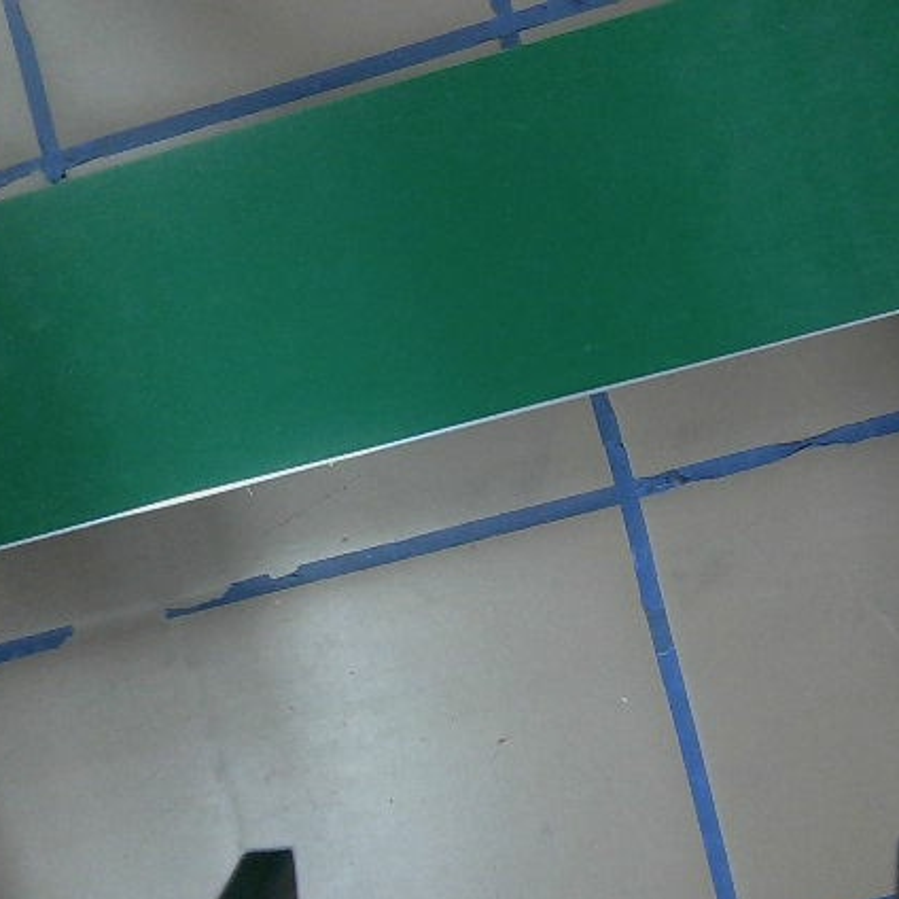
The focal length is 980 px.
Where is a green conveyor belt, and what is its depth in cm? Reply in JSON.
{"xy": [685, 181], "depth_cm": 41.7}
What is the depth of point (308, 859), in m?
0.527
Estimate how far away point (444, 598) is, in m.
0.512
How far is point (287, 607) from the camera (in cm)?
51.8
